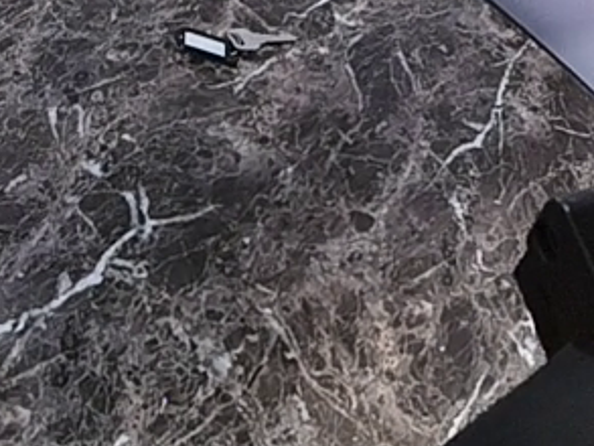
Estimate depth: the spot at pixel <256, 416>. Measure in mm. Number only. 360
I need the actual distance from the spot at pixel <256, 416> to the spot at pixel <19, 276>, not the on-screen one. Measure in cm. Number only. 14.8
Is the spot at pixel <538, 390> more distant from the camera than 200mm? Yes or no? no
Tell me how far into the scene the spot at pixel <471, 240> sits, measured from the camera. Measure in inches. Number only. 18.3
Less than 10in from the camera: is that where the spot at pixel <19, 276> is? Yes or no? no
